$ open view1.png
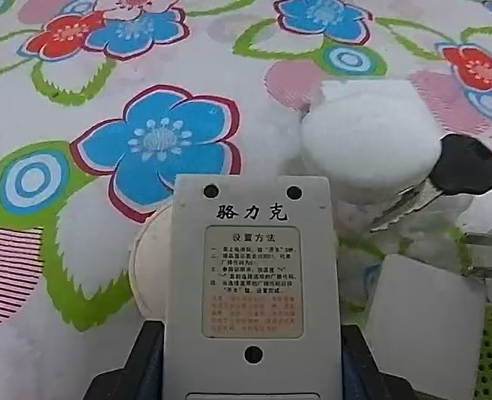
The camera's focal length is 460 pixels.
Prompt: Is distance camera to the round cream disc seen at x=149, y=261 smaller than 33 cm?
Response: yes

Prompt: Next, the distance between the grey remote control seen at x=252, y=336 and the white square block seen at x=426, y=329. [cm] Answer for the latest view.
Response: 6.0

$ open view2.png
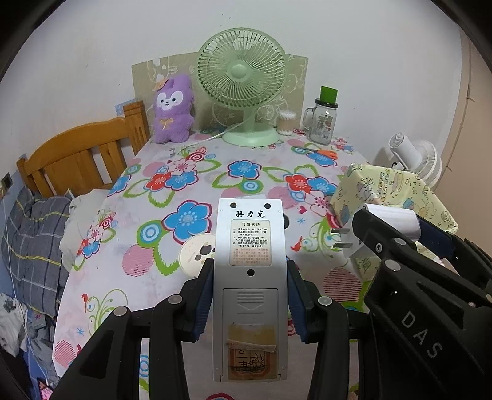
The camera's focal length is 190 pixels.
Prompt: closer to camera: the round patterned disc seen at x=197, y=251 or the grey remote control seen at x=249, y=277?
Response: grey remote control

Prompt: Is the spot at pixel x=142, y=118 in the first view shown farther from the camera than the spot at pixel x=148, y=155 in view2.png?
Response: no

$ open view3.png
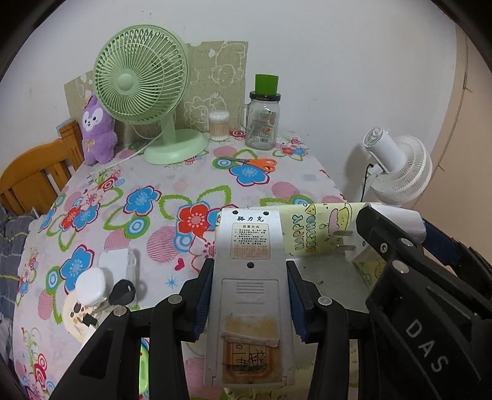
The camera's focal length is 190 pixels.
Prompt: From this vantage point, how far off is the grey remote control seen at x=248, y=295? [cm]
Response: 9.4

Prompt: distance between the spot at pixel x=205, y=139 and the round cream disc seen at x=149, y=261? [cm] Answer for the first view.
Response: 8.0

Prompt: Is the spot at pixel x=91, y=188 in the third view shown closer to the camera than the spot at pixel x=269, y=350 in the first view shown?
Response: no

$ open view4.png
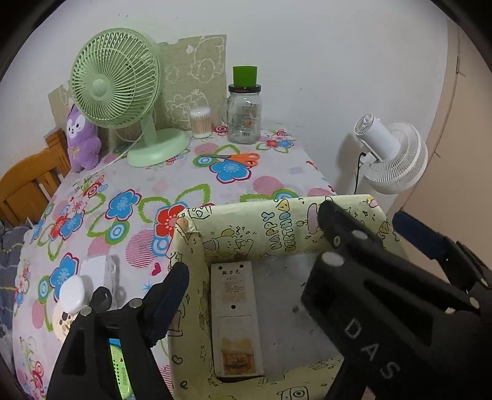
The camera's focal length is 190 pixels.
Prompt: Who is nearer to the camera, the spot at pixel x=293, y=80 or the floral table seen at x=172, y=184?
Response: floral table seen at x=172, y=184

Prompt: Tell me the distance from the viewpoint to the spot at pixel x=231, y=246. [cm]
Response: 18.4

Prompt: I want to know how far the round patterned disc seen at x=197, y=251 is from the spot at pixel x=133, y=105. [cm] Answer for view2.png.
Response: 55.8

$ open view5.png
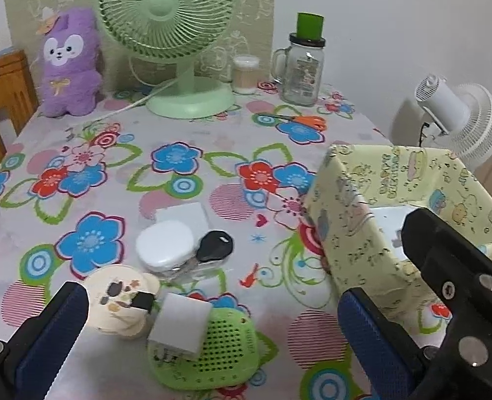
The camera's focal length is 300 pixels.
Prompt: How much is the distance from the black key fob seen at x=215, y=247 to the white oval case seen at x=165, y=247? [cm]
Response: 4.6

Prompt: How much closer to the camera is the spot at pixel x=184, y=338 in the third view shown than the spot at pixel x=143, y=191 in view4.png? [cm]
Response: 25.4

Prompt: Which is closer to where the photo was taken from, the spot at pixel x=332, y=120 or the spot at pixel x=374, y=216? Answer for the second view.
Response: spot at pixel x=374, y=216

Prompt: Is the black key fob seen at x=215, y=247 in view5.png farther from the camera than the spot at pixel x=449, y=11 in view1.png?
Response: no

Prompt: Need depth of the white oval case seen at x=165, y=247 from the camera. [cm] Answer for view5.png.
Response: 25.1

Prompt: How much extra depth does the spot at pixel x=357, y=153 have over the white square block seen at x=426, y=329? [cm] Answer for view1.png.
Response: 2.8

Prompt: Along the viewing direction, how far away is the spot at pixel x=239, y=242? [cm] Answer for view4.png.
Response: 18.1

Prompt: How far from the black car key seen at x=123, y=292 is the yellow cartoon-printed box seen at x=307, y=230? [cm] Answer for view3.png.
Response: 21.7

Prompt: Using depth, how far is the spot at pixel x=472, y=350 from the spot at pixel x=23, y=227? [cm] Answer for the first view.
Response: 18.6

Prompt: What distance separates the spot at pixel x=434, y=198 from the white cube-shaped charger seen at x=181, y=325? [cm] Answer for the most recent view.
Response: 35.0

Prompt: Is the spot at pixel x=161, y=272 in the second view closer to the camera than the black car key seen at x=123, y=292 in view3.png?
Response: no

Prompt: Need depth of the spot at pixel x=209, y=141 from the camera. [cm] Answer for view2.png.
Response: 52.0

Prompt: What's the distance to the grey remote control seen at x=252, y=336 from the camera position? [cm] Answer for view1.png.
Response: 10.6

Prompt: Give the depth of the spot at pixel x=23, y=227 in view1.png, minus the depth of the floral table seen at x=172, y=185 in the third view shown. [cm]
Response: -15.6

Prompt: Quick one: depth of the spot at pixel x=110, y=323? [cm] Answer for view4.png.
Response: 5.8

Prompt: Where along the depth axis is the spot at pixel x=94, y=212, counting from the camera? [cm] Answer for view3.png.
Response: 28.8

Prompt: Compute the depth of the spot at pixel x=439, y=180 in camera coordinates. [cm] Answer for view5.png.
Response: 34.4

